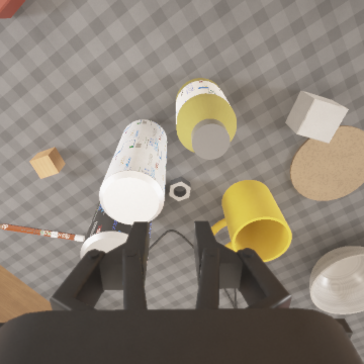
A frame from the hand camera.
Along the viewing direction, how far away is the nut? About 38.7 cm
Does the hand's line of travel pass the nut at a distance of 5 cm or less? (yes/no) No
How far are the fingers' ends from the coaster at 332,164? About 30.1 cm
